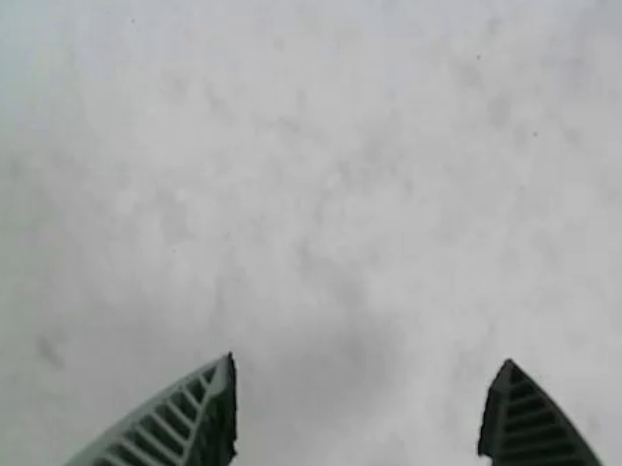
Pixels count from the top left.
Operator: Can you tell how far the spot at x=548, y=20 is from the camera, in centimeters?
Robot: 17.0 cm
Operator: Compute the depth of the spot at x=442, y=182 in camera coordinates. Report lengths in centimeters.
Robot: 16.6 cm
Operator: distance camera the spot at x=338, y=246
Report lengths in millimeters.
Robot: 168 mm
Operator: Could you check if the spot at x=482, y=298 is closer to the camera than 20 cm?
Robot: Yep
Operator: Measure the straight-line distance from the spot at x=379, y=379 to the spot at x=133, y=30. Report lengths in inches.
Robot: 5.0 in
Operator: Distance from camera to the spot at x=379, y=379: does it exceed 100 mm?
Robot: Yep
